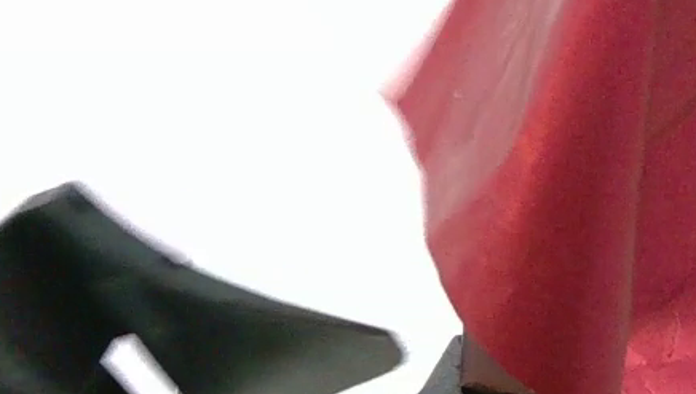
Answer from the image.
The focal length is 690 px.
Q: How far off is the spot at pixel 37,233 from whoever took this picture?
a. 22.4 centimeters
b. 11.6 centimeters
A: a
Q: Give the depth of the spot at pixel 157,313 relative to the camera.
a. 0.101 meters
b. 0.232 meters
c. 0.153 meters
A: b
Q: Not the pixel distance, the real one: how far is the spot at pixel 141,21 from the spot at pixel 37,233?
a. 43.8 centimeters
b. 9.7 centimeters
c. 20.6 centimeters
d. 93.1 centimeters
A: a
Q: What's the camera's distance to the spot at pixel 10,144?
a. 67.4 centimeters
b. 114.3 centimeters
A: a
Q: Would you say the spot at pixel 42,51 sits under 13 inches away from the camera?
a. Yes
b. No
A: b
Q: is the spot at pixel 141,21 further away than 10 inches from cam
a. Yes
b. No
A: a
